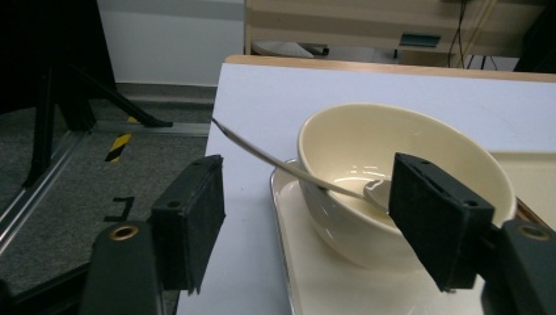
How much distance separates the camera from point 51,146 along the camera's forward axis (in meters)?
1.039

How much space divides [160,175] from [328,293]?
3.341 feet

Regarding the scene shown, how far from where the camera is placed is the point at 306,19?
135.9 cm

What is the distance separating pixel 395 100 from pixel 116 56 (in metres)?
1.382

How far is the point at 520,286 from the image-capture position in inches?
1.97

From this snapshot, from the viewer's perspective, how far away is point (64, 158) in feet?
3.551

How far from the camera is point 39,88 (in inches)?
39.49

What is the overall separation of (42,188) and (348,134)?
1.147 m

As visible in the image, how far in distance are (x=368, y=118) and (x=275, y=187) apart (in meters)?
0.087

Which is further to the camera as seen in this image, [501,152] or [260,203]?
[501,152]

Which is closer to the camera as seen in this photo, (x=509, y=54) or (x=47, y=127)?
(x=47, y=127)

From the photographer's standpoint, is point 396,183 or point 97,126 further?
point 97,126

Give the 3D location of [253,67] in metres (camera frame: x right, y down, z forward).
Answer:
(-0.036, -0.127, 0.405)

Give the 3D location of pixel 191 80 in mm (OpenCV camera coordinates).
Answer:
(-447, -386, 1445)

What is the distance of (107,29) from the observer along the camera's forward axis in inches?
49.09

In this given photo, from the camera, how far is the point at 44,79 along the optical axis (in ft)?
3.262

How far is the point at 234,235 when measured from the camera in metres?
0.192

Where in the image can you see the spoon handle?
(263, 154)
